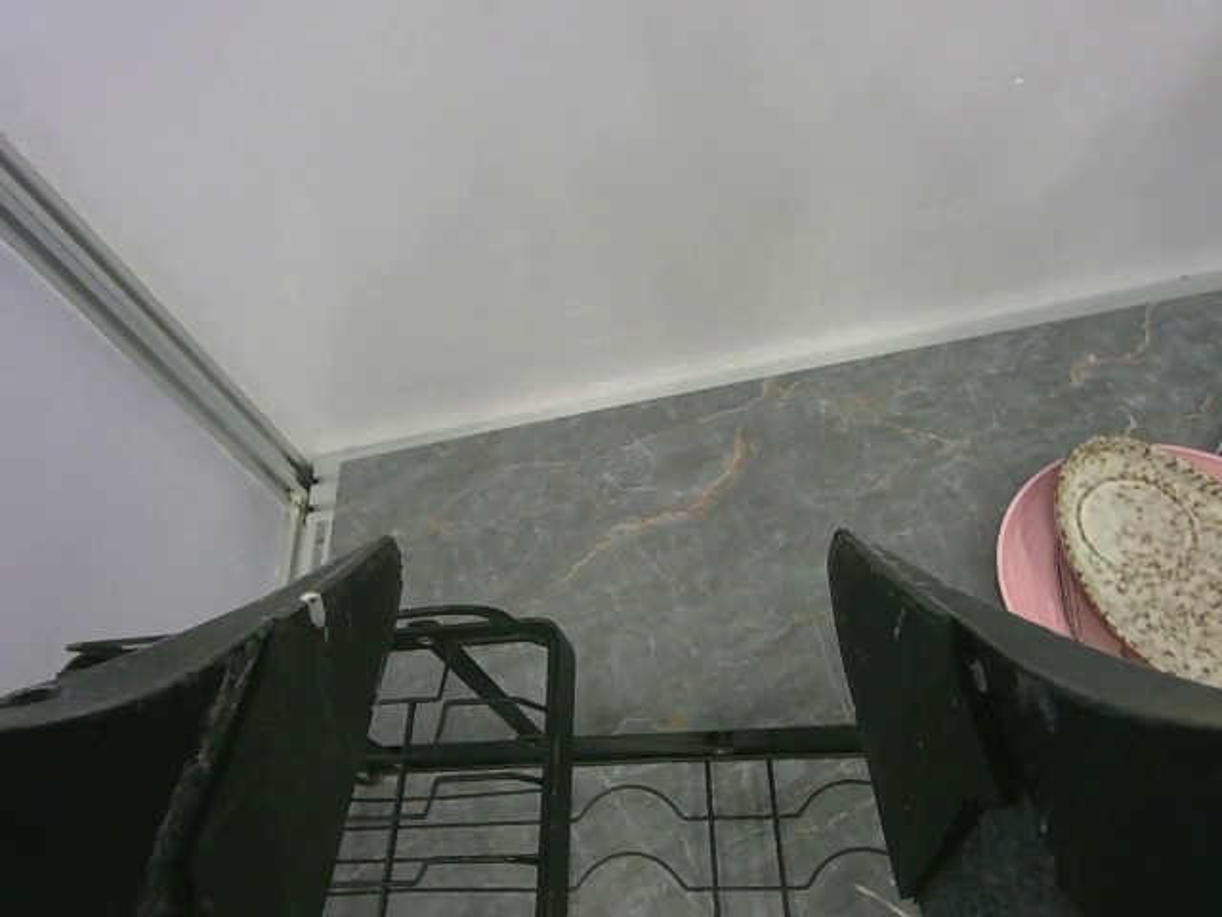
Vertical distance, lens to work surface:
48.5 cm
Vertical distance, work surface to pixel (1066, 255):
3.7 cm
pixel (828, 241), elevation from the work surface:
10.1 cm
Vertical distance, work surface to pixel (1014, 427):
0.0 cm
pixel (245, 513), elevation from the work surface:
1.9 cm
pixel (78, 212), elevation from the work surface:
25.8 cm
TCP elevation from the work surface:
35.4 cm
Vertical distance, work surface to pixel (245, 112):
29.0 cm
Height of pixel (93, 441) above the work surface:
17.2 cm
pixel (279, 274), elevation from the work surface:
17.9 cm
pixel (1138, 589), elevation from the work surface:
2.4 cm
